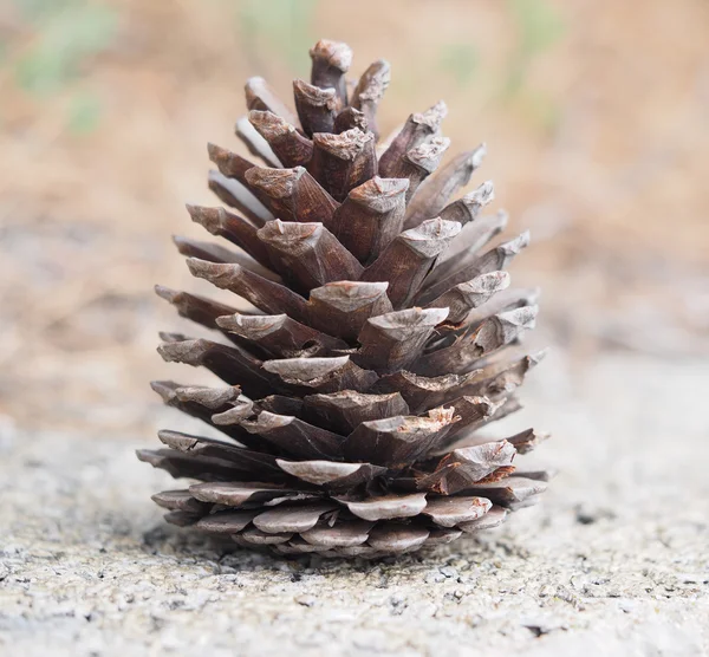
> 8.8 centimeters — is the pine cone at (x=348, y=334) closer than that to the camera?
no
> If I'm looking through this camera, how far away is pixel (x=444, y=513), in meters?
The depth is 0.209 meters.
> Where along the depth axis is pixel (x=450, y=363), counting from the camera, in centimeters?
It's about 21.6 centimeters away.
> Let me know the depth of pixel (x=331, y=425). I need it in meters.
About 0.214 meters.
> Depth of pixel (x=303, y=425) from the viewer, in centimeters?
The depth is 21.0 centimeters.
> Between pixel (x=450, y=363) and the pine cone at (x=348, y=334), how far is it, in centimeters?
Straight line: 2.0 centimeters.
